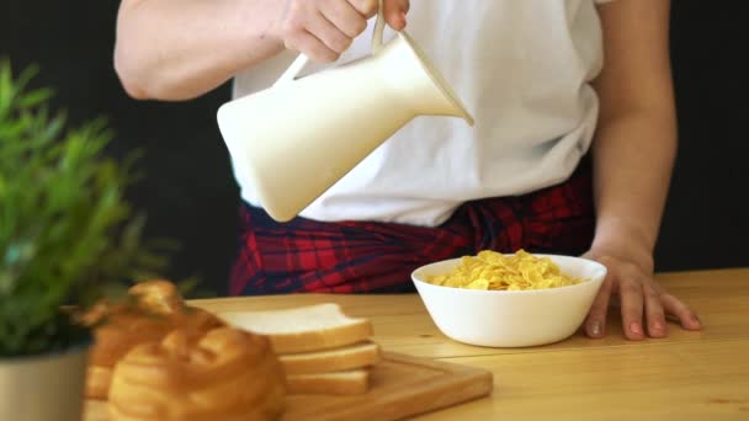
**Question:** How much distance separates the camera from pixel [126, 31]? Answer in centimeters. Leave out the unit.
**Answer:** 172.2

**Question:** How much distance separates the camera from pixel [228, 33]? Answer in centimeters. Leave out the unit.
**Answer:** 158.1

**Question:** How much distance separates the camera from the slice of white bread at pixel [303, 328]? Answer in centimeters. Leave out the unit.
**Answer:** 129.3

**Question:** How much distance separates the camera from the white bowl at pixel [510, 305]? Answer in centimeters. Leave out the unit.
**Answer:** 139.7

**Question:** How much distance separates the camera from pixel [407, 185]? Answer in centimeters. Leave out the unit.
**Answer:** 173.9

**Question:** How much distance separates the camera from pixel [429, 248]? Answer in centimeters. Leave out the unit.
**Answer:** 175.5

